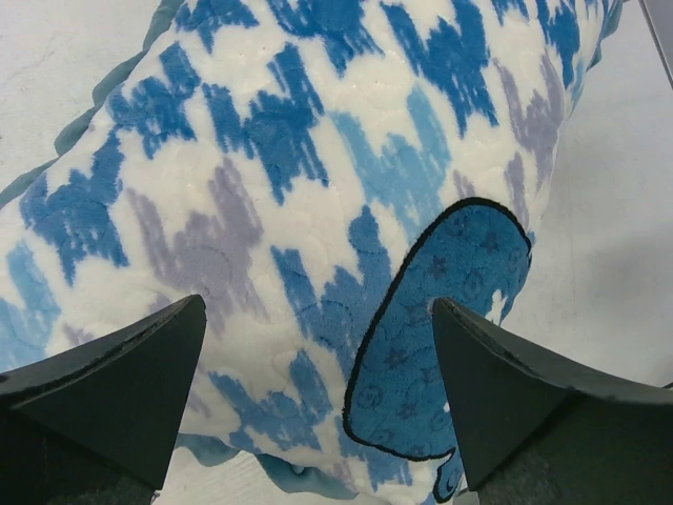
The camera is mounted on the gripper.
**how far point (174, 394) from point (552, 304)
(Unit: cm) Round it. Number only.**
46

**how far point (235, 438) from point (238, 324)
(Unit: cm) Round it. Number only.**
9

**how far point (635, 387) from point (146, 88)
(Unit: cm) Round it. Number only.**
22

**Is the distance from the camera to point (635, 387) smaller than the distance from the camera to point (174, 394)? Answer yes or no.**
yes

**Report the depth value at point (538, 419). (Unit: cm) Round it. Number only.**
7

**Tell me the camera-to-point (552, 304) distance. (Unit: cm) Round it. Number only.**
47

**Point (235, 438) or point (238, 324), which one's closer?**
point (238, 324)

